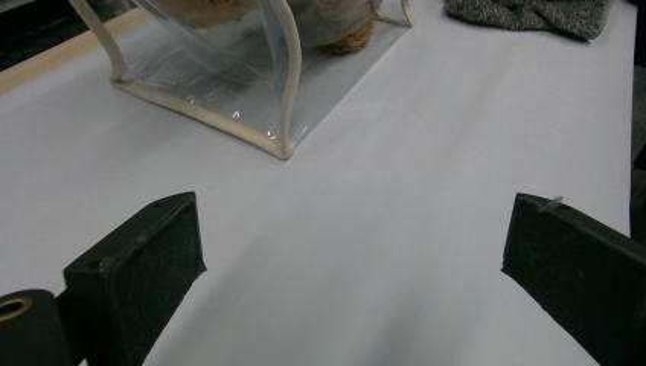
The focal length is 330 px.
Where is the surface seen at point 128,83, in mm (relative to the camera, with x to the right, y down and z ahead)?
(-189, -97, 319)

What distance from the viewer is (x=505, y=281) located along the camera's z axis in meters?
0.190

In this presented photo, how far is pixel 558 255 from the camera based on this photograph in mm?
77

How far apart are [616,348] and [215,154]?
24.7 centimetres

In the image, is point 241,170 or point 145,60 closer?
point 241,170

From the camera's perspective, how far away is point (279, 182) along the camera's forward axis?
0.789ft

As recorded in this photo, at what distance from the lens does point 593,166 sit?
243 mm

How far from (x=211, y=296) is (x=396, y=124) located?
7.53 inches

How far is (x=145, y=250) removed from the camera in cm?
6.9

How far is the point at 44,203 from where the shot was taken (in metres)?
0.233

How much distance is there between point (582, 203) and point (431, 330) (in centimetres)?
14.3

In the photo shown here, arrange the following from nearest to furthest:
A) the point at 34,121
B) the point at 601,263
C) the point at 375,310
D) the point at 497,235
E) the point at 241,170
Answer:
the point at 601,263, the point at 375,310, the point at 497,235, the point at 241,170, the point at 34,121

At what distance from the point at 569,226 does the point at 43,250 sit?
0.272m

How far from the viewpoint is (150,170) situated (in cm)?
25.1

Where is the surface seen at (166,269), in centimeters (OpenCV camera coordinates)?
(-3.7, 2.0, 7.7)

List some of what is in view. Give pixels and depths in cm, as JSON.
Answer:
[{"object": "bag", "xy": [229, 84], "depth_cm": 31.5}]

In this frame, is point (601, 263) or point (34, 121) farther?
point (34, 121)

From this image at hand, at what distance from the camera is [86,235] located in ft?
0.707
